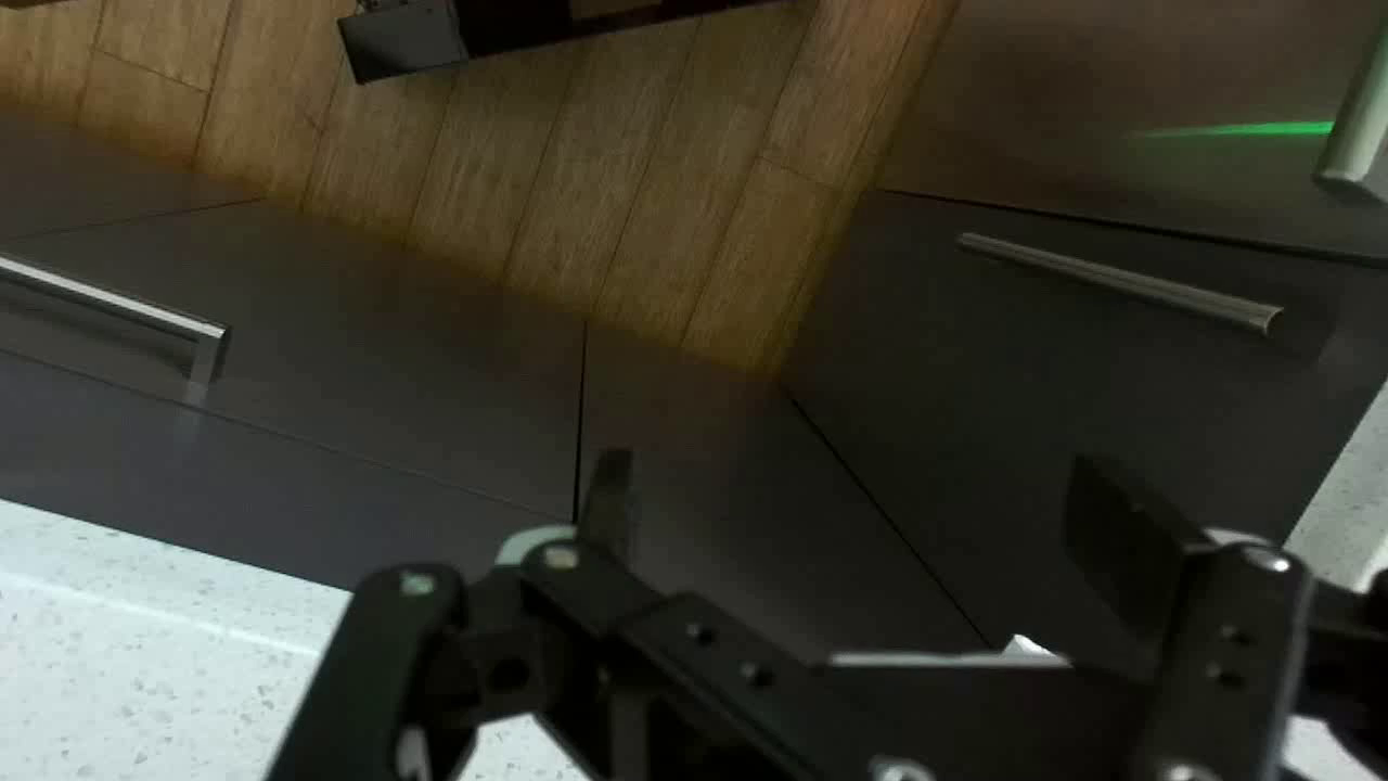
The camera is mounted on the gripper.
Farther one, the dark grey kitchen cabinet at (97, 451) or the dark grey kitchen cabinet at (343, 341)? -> dark grey kitchen cabinet at (343, 341)
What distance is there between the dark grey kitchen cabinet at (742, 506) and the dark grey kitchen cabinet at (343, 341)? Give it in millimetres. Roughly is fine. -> 350
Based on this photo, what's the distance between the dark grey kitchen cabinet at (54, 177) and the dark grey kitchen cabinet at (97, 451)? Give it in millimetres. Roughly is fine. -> 496
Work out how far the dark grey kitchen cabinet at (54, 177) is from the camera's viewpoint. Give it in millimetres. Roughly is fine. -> 720
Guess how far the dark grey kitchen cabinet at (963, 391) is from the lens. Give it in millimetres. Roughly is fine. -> 716
